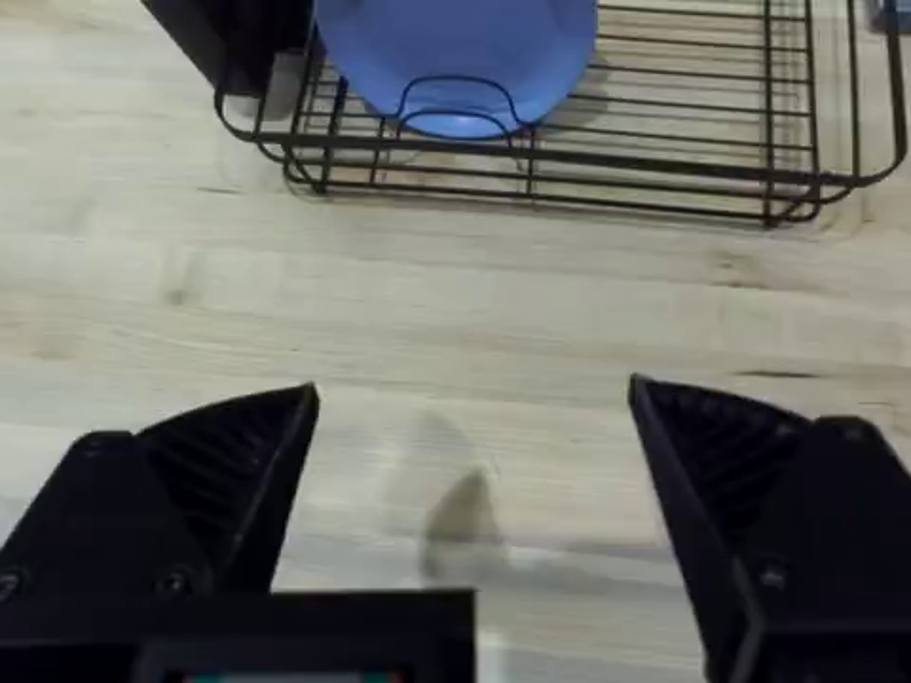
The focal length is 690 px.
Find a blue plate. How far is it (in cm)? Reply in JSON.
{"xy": [456, 54], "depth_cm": 46.8}
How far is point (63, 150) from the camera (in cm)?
53.0
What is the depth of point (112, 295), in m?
0.492
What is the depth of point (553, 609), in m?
0.419
